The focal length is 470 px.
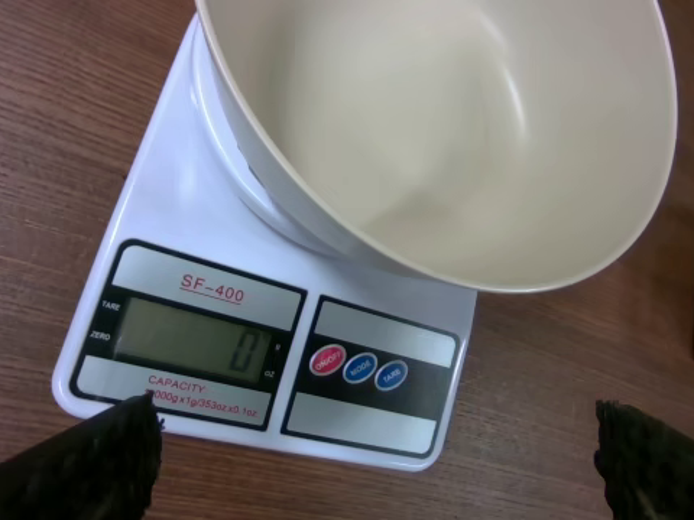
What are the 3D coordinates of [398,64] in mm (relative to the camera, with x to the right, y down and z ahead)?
(22, -83, 198)

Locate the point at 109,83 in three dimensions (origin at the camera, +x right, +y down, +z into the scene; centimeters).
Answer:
(-9.5, -7.1, 19.7)

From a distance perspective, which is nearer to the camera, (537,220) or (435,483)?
(537,220)

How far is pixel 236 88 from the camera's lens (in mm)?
103

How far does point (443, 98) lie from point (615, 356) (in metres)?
0.188

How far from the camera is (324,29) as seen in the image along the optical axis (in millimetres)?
186

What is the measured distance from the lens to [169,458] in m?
0.183

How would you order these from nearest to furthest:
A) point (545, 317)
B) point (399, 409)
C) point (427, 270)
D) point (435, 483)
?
point (427, 270) < point (399, 409) < point (435, 483) < point (545, 317)

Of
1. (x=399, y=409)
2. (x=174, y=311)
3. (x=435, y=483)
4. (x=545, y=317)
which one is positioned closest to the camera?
(x=174, y=311)

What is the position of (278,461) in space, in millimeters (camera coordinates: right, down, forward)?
(-28, 83, 196)

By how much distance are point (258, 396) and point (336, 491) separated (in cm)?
6.0

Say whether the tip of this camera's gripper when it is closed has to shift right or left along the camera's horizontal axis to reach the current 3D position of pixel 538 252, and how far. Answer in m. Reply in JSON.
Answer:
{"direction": "right", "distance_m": 0.059}

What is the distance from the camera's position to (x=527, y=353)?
0.808ft

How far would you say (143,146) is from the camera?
17.6cm

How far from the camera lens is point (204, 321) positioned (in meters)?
0.175

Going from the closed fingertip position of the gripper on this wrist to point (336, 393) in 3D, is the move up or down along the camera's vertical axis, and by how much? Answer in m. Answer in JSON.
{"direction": "down", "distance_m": 0.020}

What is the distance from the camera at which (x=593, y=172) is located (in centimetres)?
17.4

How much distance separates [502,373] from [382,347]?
8.3 centimetres

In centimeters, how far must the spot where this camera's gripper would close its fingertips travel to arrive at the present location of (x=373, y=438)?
10.6

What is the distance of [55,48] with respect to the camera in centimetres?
19.2

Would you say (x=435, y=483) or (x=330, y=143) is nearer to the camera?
(x=330, y=143)

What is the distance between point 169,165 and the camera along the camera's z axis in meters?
0.176

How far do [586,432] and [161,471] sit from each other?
217mm

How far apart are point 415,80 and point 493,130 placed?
0.041m

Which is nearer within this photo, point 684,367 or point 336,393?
point 336,393

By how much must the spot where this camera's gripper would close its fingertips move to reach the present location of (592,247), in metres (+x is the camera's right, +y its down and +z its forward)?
(0.071, -0.038, 0.049)

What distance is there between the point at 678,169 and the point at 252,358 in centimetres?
32.3
